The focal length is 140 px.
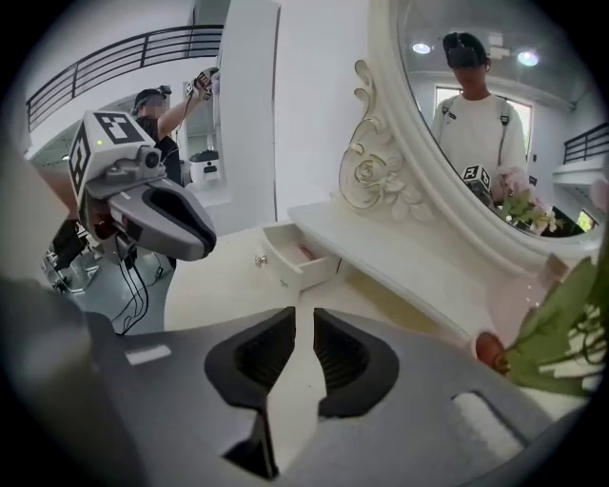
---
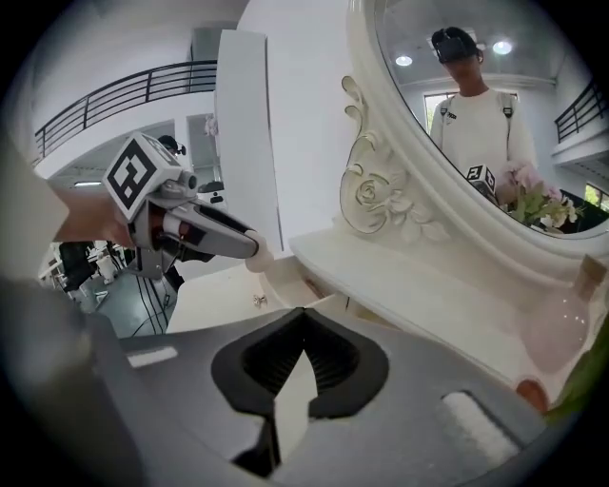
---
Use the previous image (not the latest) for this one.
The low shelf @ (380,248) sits 8.1 inches from the camera.
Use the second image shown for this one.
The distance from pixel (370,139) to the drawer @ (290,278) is 12.2 inches.
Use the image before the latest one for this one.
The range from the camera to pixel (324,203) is 14.2 inches.
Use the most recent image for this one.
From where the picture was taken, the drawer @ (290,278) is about 12.3 inches away.
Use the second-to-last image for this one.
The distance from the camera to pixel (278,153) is 25.1 inches.
